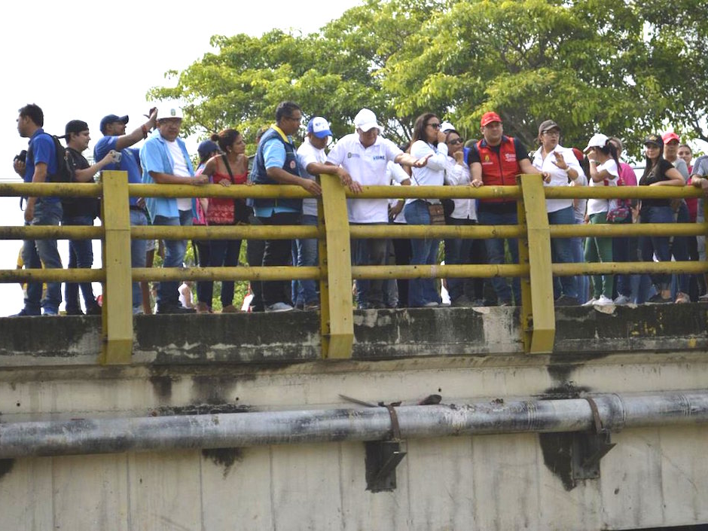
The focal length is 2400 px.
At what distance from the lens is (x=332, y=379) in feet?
54.6

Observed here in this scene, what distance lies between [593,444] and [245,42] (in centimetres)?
3876

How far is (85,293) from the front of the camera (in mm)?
17565

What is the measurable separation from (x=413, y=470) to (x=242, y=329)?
1.78 meters

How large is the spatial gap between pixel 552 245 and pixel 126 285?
5.42 m

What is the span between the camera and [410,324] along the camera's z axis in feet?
54.6

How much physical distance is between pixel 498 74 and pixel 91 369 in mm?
29693

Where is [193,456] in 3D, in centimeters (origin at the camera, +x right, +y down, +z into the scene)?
(-106, 126, 1585)

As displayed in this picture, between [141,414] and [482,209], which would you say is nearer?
[141,414]

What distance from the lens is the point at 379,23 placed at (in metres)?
52.7

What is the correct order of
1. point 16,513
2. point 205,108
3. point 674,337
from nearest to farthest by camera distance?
1. point 16,513
2. point 674,337
3. point 205,108

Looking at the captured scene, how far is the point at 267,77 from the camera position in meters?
52.6

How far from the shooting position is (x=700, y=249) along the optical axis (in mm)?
22574

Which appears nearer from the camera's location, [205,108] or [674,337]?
[674,337]

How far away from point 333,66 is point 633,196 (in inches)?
1346

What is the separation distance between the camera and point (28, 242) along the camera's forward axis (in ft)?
59.9

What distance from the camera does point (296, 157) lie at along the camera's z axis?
1859 centimetres

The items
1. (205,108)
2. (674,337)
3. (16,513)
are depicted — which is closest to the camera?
(16,513)

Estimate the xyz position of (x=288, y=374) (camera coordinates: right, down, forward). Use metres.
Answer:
(-0.45, 0.75, 16.44)

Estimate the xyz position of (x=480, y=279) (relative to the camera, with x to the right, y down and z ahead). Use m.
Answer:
(1.05, 0.12, 20.07)

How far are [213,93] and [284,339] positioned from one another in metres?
37.7

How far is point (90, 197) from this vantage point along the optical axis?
16.3 m

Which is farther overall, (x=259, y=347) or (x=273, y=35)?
(x=273, y=35)
